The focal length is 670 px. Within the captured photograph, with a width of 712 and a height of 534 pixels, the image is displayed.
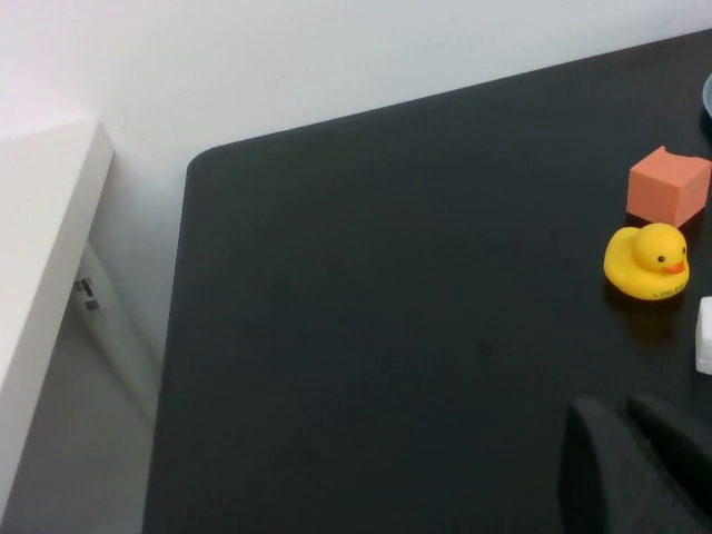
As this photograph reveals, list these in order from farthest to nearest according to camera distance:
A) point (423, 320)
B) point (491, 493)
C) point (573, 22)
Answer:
point (573, 22) → point (423, 320) → point (491, 493)

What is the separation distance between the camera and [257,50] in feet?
2.140

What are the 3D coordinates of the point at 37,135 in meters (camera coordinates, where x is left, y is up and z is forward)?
(0.321, 0.138, 0.681)

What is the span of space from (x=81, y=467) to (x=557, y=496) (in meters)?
0.756

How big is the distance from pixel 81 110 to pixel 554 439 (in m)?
0.543

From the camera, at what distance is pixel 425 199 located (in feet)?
1.831

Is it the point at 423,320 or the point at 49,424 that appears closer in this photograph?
the point at 423,320

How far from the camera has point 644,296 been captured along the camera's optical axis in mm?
426

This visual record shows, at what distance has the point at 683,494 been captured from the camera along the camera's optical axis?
3.33 inches

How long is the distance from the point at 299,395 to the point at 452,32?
418 mm

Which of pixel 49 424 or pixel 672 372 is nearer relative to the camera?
pixel 672 372

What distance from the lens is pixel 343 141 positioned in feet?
2.160

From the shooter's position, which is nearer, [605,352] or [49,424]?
[605,352]

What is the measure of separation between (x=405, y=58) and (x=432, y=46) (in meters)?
0.028

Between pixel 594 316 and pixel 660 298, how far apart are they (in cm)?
4.2

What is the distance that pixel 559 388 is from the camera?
1.276 feet

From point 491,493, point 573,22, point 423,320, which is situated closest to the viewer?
point 491,493

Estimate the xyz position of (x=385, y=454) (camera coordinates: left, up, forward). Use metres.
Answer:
(-0.015, -0.101, 0.377)

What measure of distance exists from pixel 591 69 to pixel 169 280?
521 millimetres

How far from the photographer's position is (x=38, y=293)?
0.487 meters

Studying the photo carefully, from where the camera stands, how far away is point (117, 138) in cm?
69.0

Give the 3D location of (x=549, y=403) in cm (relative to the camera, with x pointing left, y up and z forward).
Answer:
(-10.7, -7.3, 38.2)

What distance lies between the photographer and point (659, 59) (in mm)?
665
